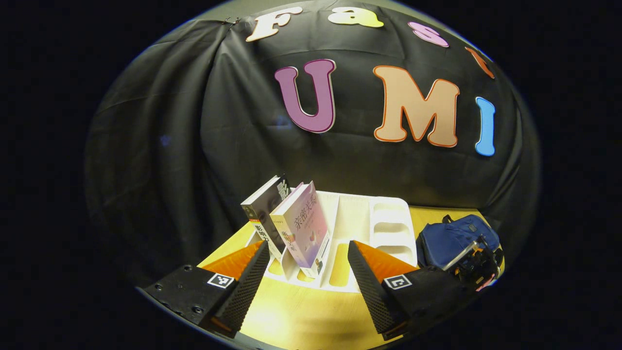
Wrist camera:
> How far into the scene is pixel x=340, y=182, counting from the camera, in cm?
66.4 cm
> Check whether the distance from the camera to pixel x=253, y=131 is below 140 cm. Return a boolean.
True
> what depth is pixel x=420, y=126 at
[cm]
40.6 cm
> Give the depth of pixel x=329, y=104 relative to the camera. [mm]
450 mm
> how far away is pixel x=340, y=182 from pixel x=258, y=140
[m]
0.414 m
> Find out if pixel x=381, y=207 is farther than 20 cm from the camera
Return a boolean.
True
